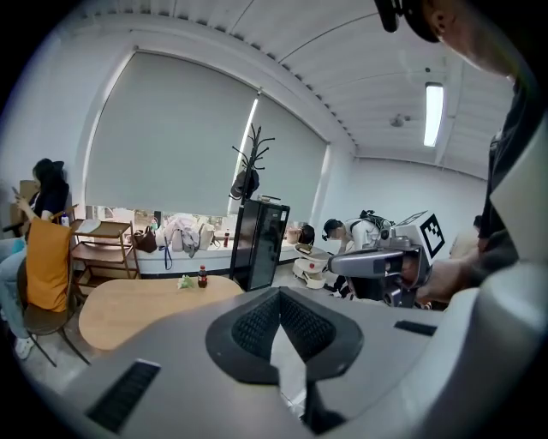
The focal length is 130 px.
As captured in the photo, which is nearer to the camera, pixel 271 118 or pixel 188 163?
pixel 188 163

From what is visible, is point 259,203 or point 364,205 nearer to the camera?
point 259,203

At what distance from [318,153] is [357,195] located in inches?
55.59

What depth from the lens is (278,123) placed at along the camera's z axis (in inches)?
65.98

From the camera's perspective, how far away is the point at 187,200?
50.90 inches

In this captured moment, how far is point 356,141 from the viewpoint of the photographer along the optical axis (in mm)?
2410

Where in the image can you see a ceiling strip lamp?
(435, 114)

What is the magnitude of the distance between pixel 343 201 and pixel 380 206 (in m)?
0.858

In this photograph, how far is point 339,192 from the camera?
8.866ft

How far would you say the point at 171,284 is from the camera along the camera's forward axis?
663mm

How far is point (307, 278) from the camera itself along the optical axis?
68.13 inches

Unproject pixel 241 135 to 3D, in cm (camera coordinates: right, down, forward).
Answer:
(-44.4, -107.7, 144.7)

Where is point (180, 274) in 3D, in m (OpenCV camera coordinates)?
(-1.109, 0.628, 1.218)

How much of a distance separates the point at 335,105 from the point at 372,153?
1538 millimetres

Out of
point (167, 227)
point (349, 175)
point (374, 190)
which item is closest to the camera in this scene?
point (167, 227)

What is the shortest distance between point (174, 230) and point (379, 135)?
11.902 feet

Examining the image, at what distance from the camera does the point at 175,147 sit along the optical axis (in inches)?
41.54

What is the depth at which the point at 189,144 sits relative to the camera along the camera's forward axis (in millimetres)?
1138
